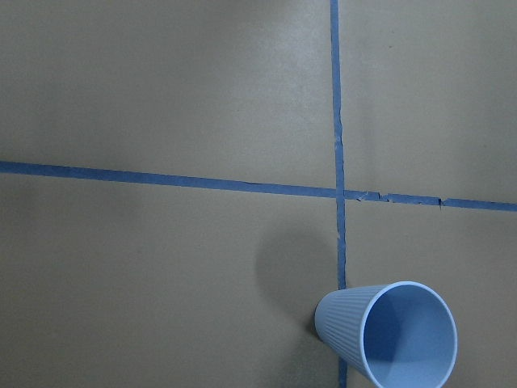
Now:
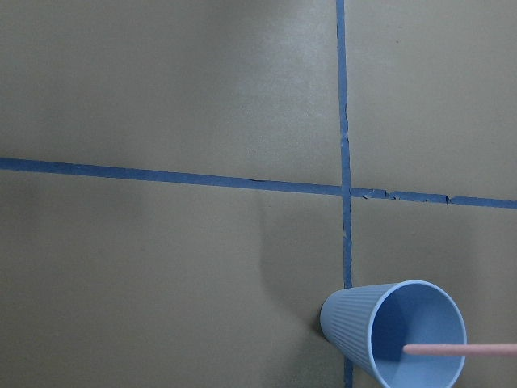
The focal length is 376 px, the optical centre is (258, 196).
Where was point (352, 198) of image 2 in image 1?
[346, 200]
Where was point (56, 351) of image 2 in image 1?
[54, 352]
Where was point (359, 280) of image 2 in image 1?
[353, 281]
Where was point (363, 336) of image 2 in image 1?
[356, 337]
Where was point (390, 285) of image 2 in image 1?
[382, 286]
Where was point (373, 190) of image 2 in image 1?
[367, 192]
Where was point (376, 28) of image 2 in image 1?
[369, 33]
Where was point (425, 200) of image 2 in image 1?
[418, 202]
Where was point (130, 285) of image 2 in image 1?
[127, 287]
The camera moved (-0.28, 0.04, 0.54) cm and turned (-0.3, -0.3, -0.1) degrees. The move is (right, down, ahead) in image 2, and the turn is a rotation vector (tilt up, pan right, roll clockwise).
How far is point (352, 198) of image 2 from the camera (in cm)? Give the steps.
Match in image 1: (346, 200)
Lens distortion: small
Corrected for the turn = (346, 200) rotated by (0.3, 0.3, 0.1) degrees = (348, 198)
Parallax in x = 348 - 352 = -4 px, too small to triangulate
Depth ≈ 39.4 cm
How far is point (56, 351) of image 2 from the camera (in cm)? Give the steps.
Match in image 1: (54, 352)
Lens distortion: small
Corrected for the turn = (54, 352) rotated by (0.3, 0.3, 0.1) degrees = (57, 349)
Parallax in y = 349 - 351 = -2 px, too small to triangulate
Depth ≈ 30.0 cm
